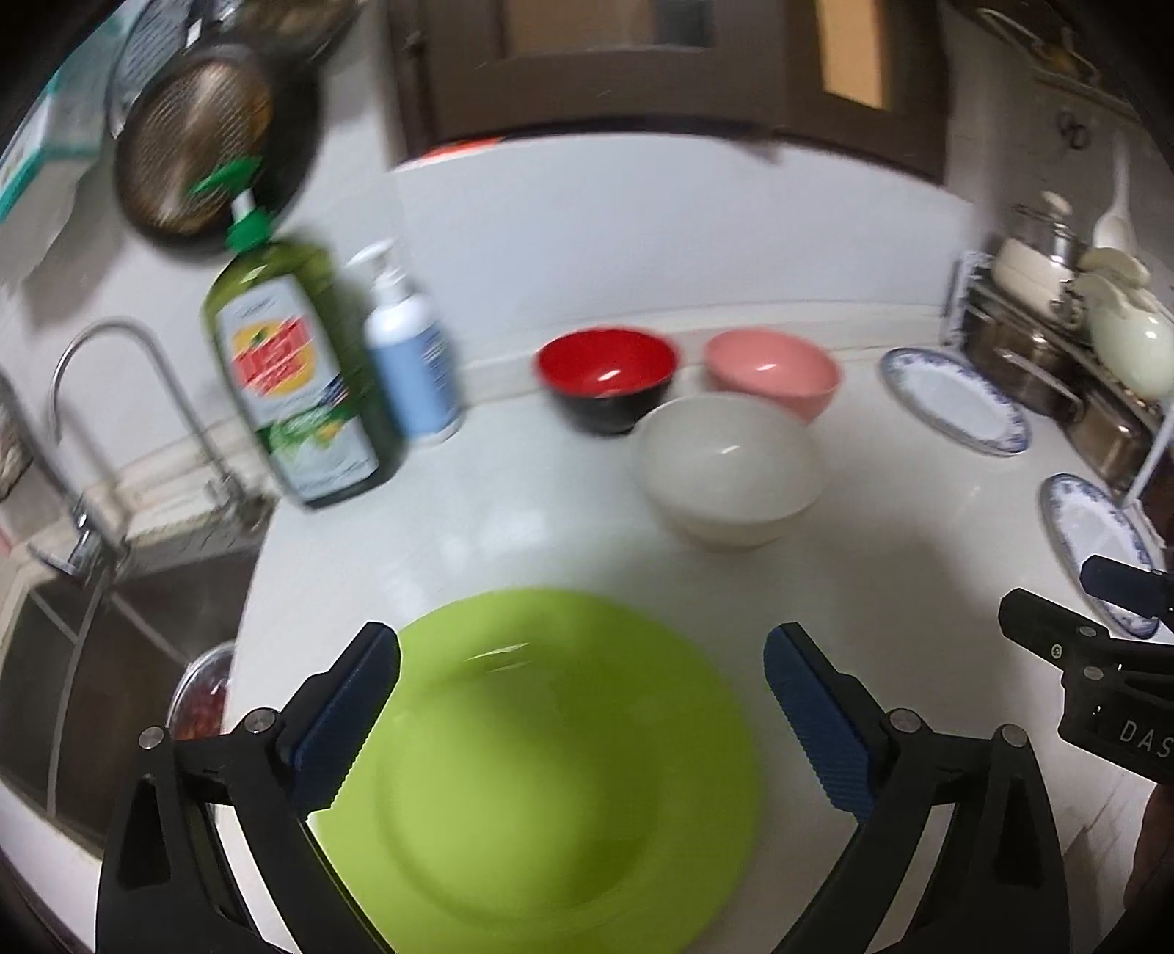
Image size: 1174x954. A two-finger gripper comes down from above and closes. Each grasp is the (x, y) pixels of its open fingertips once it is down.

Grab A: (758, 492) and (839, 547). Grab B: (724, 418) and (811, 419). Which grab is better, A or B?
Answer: A

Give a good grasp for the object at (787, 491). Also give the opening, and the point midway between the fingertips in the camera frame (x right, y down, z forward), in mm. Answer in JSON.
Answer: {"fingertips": [[759, 486], [844, 500]], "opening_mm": 63, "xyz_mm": [149, -4, 278]}

